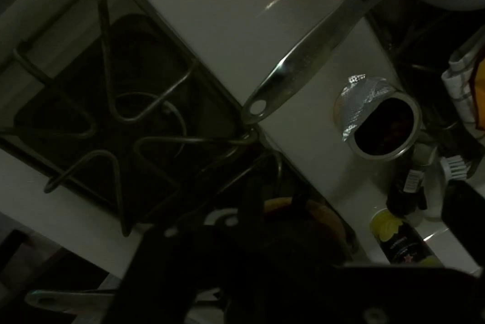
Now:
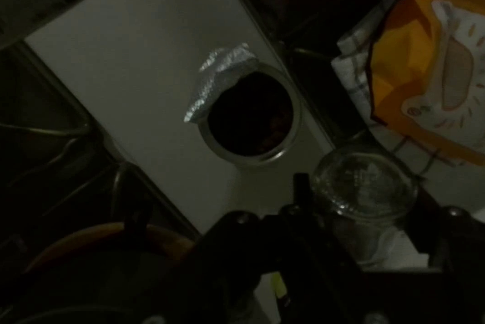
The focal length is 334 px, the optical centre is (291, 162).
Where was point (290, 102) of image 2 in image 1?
[412, 115]
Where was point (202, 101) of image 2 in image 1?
[354, 125]
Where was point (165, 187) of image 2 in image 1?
[302, 169]
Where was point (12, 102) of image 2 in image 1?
[202, 117]
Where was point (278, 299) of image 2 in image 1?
[382, 241]
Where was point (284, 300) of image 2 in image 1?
[388, 245]
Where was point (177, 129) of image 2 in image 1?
[314, 128]
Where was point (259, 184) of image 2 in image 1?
[367, 162]
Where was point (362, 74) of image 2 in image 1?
[466, 86]
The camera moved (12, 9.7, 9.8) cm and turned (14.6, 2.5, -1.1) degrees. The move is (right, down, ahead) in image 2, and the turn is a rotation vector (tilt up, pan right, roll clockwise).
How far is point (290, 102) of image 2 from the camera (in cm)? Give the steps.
Match in image 1: (412, 115)
Lens distortion: small
Without the rotation = (412, 115) rotated by (-14.6, -2.5, 1.1) degrees = (395, 203)
Disparity in x = 395 − 290 = 105 px
Pixels from centre = 395 − 291 = 104 px
Depth = (focal length × move right − pixels from centre × move ahead) / disparity = (334 × 12 − 104 × 9.8) / 105 = (4008 − 1019.2) / 105 = 2988.8 / 105 = 28.5 cm
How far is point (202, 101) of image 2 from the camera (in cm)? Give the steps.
Match in image 1: (354, 125)
Lens distortion: small
Without the rotation = (354, 125) rotated by (-14.6, -2.5, 1.1) degrees = (339, 212)
Disparity in x = 339 − 202 = 137 px
Pixels from centre = 339 − 291 = 48 px
Depth = (focal length × move right − pixels from centre × move ahead) / disparity = (334 × 12 − 48 × 9.8) / 137 = (4008 − 470.4) / 137 = 3537.6 / 137 = 25.8 cm
